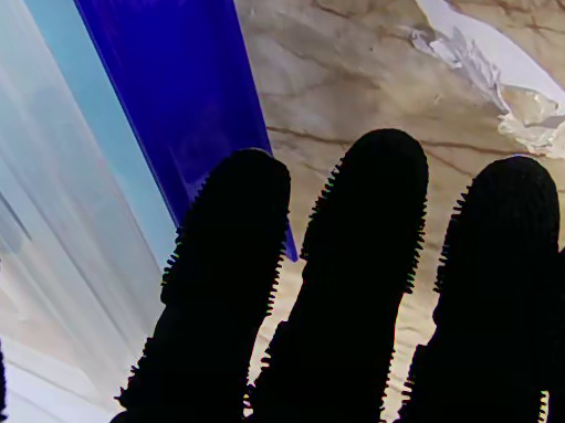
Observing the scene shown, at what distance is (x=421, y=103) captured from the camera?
13.6cm

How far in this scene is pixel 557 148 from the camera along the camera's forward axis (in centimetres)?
12.7

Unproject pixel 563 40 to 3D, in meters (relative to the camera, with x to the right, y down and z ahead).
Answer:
(0.050, -0.031, 0.112)

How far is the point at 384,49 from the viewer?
13.0 cm

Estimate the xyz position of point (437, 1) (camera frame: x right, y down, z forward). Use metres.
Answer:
(0.029, -0.040, 0.118)

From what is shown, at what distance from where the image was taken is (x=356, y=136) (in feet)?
0.499

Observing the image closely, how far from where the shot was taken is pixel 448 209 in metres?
0.157

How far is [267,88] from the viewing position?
0.509 ft

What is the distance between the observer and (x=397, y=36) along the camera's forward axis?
127 millimetres

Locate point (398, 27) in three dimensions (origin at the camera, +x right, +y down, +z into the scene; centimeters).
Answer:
(2.3, -3.8, 12.6)

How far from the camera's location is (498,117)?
0.130 m

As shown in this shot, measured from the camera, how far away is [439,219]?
0.527 feet
